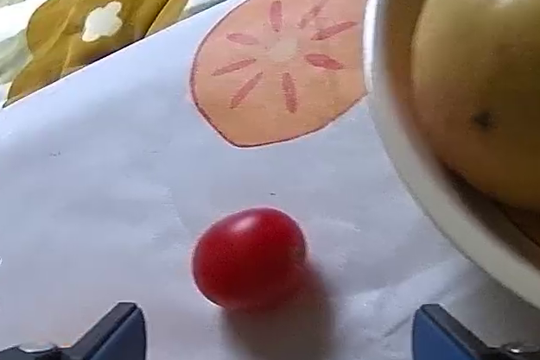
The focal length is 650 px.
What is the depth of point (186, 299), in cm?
20.9
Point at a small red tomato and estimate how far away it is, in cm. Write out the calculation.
Pixel: (248, 258)
Edge pixels: (192, 258), (306, 258)
Apparent size = 306 − 192 = 114 px
Real size ≈ 3.5 cm
Distance = focal length × real size ÷ apparent size = 650 × 3.5 ÷ 114 = 20.0 cm
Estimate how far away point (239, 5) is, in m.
0.277
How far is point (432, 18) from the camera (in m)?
0.150
